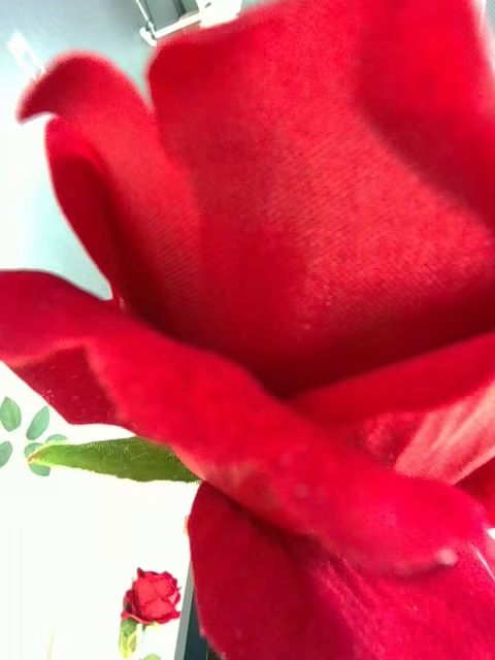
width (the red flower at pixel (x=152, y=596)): 7.6 cm
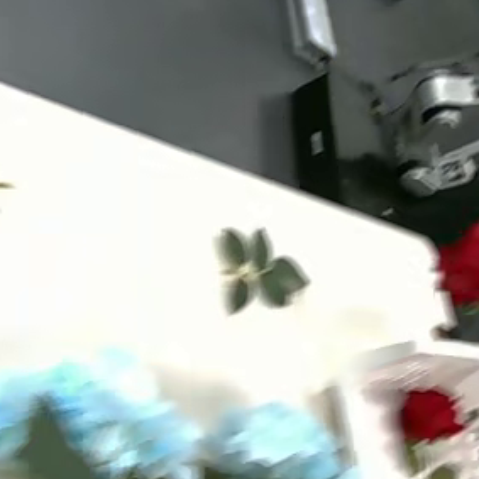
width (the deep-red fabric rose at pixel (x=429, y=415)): 7.9 cm
